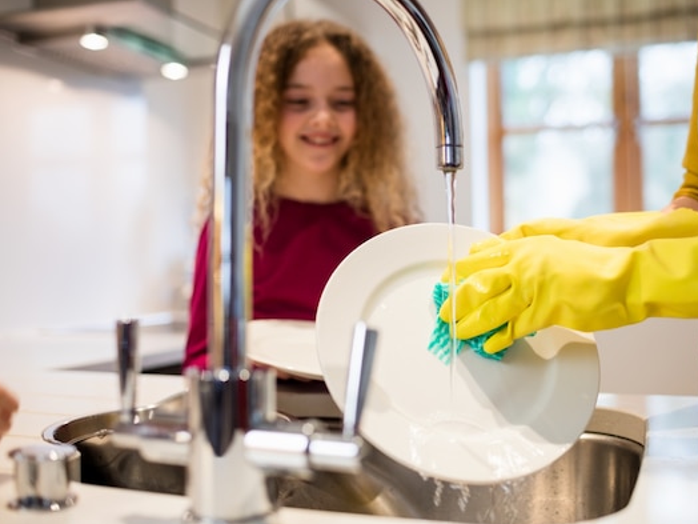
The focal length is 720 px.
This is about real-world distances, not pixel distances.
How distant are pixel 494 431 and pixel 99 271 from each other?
190cm

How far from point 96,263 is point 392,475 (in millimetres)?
1715

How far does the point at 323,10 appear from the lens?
283 cm

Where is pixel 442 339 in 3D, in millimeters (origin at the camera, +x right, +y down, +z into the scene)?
(96, 79, 733)

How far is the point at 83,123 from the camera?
223 cm

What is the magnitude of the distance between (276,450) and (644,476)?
306 mm

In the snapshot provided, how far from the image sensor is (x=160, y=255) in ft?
8.35

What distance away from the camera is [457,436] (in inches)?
26.2

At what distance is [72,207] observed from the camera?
7.27 feet

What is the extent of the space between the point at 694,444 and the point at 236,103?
499 mm

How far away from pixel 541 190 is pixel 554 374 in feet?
10.8

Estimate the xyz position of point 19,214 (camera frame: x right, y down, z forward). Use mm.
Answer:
(-909, -132, 2031)

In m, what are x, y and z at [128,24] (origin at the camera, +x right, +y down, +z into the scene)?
(-0.55, -0.59, 1.82)

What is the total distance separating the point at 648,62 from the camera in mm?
3682

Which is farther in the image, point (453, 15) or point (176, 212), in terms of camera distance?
point (453, 15)

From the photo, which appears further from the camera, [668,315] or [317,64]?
[317,64]

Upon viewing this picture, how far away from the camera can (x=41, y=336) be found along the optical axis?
1.99 metres

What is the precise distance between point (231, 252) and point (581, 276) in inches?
13.5

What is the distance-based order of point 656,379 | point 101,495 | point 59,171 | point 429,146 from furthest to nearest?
1. point 429,146
2. point 59,171
3. point 656,379
4. point 101,495

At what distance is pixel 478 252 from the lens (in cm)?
71

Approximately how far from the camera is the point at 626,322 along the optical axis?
637mm

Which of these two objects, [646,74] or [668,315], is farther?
[646,74]

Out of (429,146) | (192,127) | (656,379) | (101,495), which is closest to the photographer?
(101,495)
